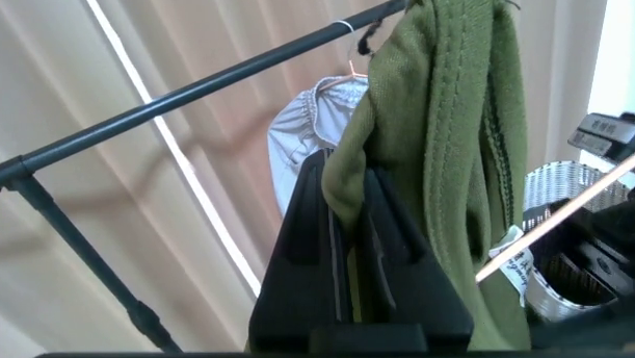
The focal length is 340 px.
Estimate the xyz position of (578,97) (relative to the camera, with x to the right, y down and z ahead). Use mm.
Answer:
(994, -311, 1286)

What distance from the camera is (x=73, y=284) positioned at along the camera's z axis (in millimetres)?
687

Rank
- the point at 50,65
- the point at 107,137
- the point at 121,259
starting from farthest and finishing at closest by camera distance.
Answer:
the point at 121,259 → the point at 50,65 → the point at 107,137

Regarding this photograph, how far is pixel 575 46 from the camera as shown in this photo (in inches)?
45.13

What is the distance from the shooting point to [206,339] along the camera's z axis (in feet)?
2.949

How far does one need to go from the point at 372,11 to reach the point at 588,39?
1.087 meters

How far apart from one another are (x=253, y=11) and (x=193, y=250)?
0.524 m

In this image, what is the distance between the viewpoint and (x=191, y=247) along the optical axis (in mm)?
768

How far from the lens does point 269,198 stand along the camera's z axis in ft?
2.677

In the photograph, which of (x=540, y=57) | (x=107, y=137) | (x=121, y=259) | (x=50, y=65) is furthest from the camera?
(x=540, y=57)

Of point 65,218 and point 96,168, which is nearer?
point 65,218

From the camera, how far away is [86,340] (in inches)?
28.32

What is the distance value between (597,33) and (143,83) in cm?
143.6

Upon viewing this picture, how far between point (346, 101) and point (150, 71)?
13.24 inches

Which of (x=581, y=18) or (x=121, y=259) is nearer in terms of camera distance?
(x=121, y=259)

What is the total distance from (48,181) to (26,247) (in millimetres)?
157

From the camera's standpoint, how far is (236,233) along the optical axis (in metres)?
0.772

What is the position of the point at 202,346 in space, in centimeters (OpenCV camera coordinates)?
(-30.8, 44.5, 89.4)

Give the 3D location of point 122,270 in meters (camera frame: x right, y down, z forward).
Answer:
(-0.400, 0.186, 0.684)

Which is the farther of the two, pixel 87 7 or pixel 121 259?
pixel 121 259

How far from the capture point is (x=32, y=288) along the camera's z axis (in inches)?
24.68

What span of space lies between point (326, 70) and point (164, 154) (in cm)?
37.8

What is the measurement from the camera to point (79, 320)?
703mm
